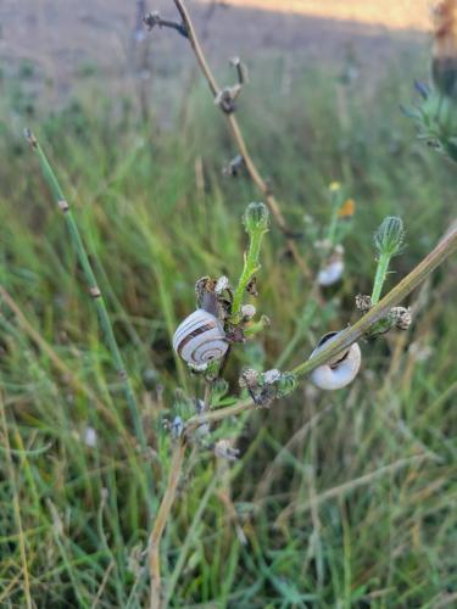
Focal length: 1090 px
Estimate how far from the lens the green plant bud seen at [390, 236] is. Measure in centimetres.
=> 28.6 cm
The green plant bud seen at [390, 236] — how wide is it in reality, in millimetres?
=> 8 mm
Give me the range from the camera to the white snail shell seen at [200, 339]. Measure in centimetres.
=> 28.6 cm
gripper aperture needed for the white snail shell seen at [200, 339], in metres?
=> 0.014 m
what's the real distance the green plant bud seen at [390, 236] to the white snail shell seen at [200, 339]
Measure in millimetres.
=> 57 mm
